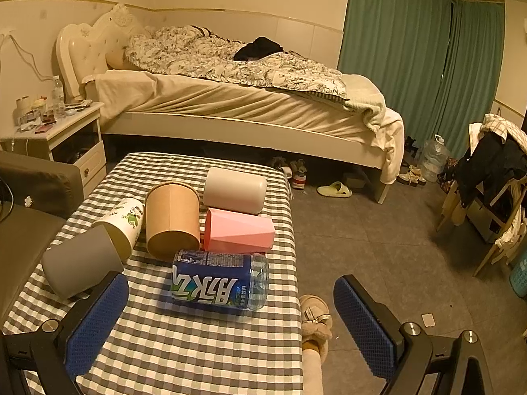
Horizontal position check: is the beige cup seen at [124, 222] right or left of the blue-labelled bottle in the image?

left

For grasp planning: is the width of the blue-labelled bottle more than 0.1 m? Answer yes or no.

No

